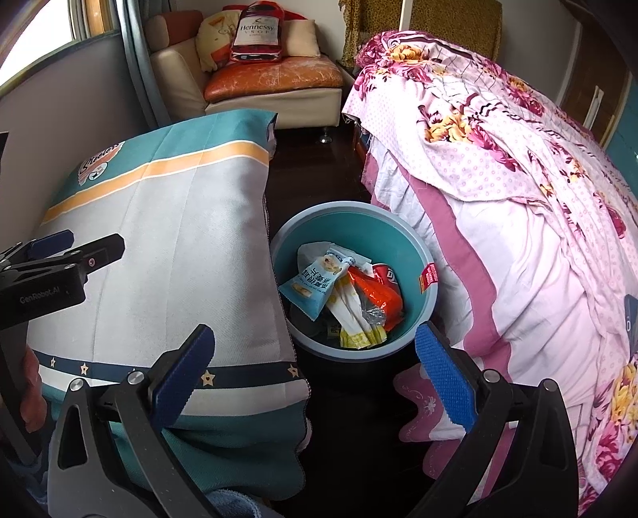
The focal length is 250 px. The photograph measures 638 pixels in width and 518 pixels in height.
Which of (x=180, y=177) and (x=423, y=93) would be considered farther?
(x=423, y=93)

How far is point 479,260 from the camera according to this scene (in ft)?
0.923

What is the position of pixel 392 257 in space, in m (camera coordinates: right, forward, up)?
(0.132, 0.407, 0.000)

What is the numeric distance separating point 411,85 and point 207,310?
0.560 meters

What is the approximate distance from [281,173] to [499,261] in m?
1.065

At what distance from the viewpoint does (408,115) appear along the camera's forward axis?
0.390 meters

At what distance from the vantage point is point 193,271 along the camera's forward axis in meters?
0.249

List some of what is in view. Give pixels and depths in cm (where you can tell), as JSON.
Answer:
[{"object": "white-and-yellow wrapper", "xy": [354, 318], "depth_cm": 32.7}, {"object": "bottle-shaped Hennessy pillow", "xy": [257, 34]}, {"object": "orange wrapper", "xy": [379, 295], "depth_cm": 32.5}, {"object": "pink floral quilt", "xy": [498, 119], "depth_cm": 26.9}, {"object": "red can", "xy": [384, 274], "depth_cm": 39.3}, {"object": "light-blue snack packet", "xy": [314, 285], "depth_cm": 34.5}]

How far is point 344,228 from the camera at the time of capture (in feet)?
1.343

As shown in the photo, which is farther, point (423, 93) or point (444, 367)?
point (423, 93)

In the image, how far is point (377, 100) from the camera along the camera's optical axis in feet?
1.621

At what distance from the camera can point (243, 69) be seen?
2.996 feet

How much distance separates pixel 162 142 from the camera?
410 millimetres

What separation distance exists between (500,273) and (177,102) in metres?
1.254

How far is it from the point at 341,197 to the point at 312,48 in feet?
3.032

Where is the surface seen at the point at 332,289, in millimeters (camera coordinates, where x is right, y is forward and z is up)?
(26, 358, -47)

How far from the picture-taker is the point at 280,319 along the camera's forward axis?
251 millimetres

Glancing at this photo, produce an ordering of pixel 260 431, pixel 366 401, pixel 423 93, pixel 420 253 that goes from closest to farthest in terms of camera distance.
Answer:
pixel 260 431 < pixel 420 253 < pixel 423 93 < pixel 366 401
